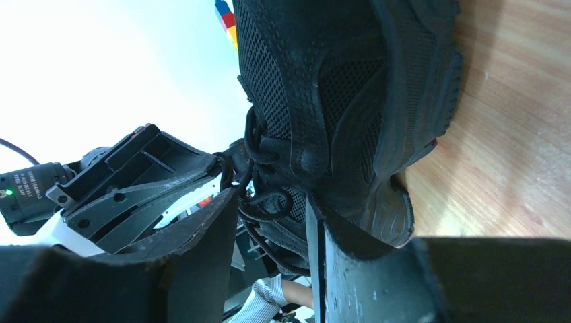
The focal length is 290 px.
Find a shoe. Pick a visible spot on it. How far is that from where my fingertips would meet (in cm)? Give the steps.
Where the fingertips would meet: pixel (271, 194), depth ~ 14.9 cm
Shoe: pixel (349, 77), depth ~ 9.3 cm
Forward = object depth - fingertip depth = 9.3 - 14.9 = -5.6 cm
Right of the fingertips ~ 2.8 cm
Down from the fingertips ~ -4.5 cm
Distance = sqrt(forward**2 + right**2 + down**2) = sqrt((-5.6)**2 + 2.8**2 + (-4.5)**2) = 7.7 cm
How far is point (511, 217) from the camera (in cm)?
12.1
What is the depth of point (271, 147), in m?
0.127
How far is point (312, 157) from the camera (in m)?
0.120
